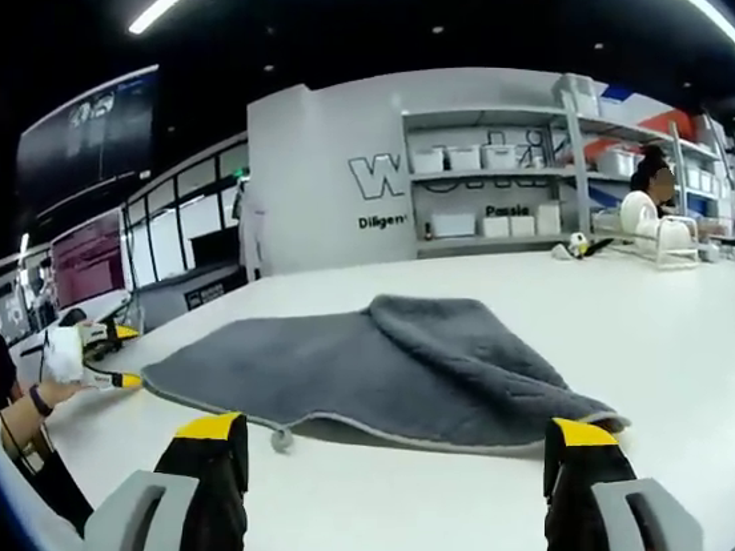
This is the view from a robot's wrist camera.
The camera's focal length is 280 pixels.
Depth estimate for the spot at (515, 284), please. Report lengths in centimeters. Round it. 63
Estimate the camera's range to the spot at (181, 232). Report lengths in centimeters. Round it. 397
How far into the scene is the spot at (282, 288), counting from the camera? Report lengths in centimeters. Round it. 100
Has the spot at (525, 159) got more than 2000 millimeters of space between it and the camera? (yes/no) yes
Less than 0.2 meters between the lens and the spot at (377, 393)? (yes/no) no
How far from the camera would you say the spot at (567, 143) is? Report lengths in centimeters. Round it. 220
